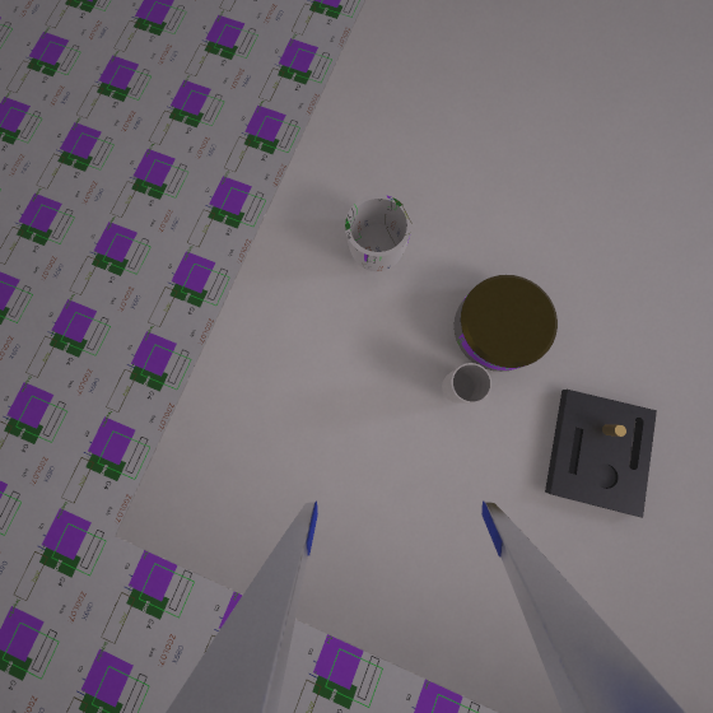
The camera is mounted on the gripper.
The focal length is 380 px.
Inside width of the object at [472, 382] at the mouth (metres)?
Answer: 0.03 m
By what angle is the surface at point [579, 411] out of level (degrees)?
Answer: 0 deg
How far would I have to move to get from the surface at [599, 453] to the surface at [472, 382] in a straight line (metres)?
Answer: 0.12 m
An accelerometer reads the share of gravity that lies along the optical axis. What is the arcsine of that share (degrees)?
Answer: 81 deg
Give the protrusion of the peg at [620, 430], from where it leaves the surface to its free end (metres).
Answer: 0.02 m
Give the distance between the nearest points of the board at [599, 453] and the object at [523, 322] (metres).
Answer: 0.04 m
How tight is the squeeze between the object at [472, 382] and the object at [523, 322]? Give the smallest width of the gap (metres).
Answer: 0.01 m
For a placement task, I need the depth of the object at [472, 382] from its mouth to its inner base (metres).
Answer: 0.04 m
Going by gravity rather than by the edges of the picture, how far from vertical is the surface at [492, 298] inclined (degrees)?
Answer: 90 deg
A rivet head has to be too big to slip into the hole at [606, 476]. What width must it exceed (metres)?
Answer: 0.02 m
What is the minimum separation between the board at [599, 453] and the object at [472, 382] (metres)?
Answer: 0.08 m
